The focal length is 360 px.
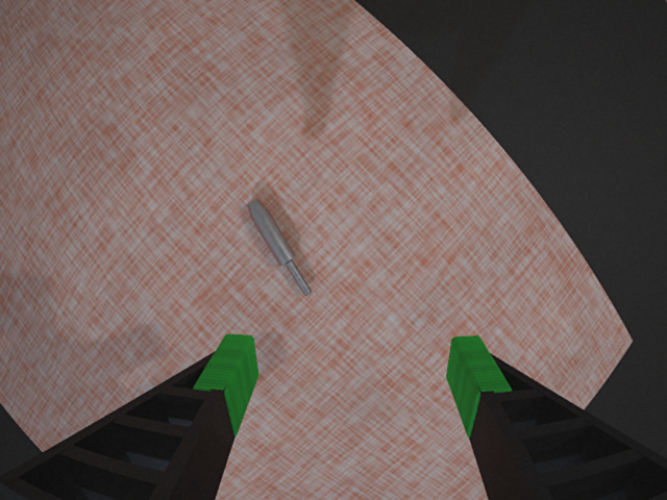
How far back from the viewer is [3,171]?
0.501 ft

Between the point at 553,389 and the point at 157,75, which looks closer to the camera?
the point at 157,75

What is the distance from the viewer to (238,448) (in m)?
0.17

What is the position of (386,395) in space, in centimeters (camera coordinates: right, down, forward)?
(2.7, 7.5, 17.7)

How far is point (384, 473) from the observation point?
0.586 feet

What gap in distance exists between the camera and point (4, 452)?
0.16 m

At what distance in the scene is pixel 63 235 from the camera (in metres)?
0.16

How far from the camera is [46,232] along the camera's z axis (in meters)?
0.16

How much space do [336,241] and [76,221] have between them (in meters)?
0.14

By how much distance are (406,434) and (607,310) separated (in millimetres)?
152

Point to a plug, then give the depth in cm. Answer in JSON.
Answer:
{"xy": [276, 241], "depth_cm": 16.1}

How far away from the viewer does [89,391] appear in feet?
0.53

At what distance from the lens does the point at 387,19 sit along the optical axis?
0.561 feet

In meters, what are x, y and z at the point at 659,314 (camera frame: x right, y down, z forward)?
(0.248, 0.050, 0.197)

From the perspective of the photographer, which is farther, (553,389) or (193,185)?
(553,389)

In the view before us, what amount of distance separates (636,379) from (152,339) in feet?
1.07

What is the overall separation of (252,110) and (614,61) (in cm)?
25.6
